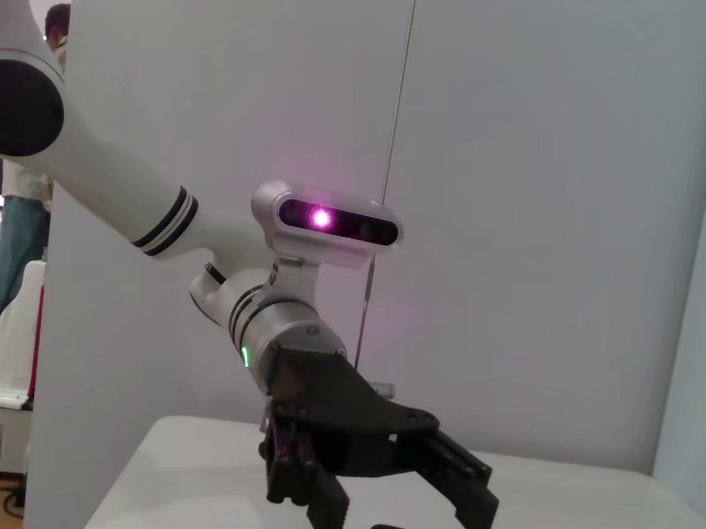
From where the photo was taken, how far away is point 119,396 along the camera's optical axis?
2.335 feet

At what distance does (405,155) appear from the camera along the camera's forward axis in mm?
711

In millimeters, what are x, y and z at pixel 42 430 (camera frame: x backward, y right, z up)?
(-718, -338, -175)

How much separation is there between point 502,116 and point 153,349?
17.49 inches

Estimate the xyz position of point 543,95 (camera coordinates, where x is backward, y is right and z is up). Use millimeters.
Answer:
(-713, 194, 181)

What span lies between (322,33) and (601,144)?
1.046 ft

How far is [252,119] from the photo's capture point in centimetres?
70.0

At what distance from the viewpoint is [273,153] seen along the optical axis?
70.3 cm

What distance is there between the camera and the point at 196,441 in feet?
1.979

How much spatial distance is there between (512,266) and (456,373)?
132mm

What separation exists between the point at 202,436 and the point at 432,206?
0.330 m

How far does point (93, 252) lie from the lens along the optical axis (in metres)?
0.698

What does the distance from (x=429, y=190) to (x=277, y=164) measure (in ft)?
0.539

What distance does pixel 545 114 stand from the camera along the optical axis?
28.14 inches

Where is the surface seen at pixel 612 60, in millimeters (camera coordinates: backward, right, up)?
(-715, 267, 219)

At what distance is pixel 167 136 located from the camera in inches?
27.45

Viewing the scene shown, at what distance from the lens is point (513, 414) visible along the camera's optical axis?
738mm

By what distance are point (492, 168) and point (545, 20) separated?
0.531 feet
